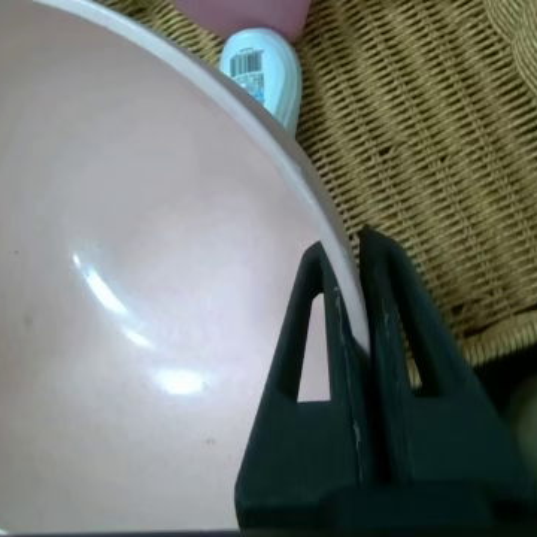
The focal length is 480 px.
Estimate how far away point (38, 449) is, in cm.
16.5
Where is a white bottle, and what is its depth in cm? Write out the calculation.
Position in the image: (257, 60)
Edges: (231, 36), (300, 97)
Size in the image = √((300 − 231)² + (97 − 36)²) = 92 px
Real size ≈ 5.3 cm
Depth = focal length × real size / size in the image = 480 × 5.3 / 92 = 27.7 cm
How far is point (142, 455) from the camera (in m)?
0.17
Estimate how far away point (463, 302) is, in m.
0.26
